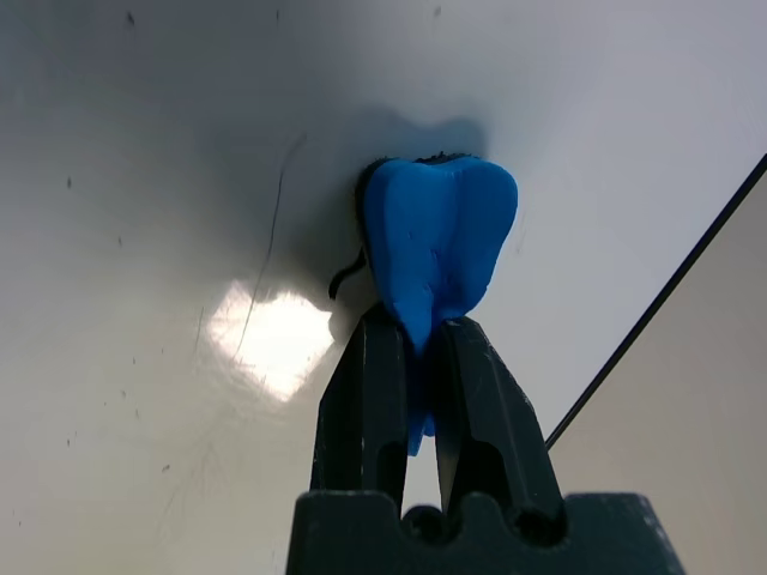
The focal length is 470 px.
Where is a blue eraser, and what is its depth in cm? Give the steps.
Pixel: (439, 238)
Opposite edges: (369, 261), (498, 251)
Span in the image = √((498 − 369)² + (261 − 251)²) = 129 px
True span ≈ 3.0 cm
Depth = focal length × true span / span in the image = 470 × 3.0 / 129 = 10.9 cm
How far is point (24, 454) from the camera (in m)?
0.129
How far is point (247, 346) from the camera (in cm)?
13.3
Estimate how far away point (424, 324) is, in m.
0.111
